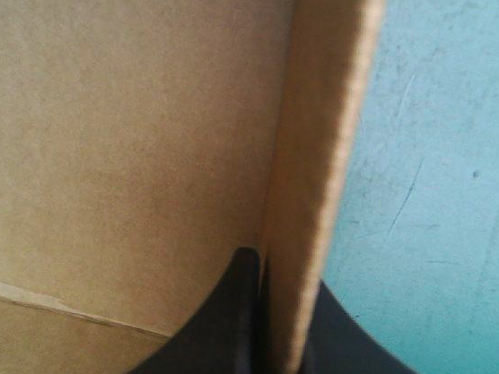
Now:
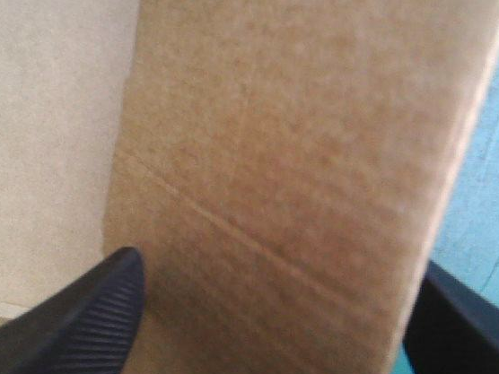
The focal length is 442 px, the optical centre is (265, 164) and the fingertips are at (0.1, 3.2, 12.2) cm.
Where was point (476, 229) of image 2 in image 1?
[394, 164]
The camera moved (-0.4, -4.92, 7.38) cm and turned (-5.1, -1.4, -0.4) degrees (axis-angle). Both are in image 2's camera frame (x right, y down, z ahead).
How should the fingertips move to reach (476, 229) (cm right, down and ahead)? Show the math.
Same point in image 1: (394, 164)
Lens distortion: small
With the camera's turn undone = (394, 164) rotated by (5.1, 1.4, 0.4) degrees = (406, 125)
Shift in y = 125 - 229 = -104 px
Pixels from centre = 125 - 164 = -39 px
Depth = (focal length * move down - pixels from centre * move ahead) / shift = (442 * (-4.92) - (-39) * 7.38) / (-104) = (-2174.64 - (-287.82)) / (-104) = -1886.82 / (-104) = 18.1 cm
Right of the camera: about 8.5 cm
Down from the camera: about 2.6 cm
Offset = (right, down, depth) - fingertips = (8.5, 2.6, 18.1) - (0.1, 3.2, 12.2) = (8.4, -0.6, 5.9) cm
Between the fingers? no
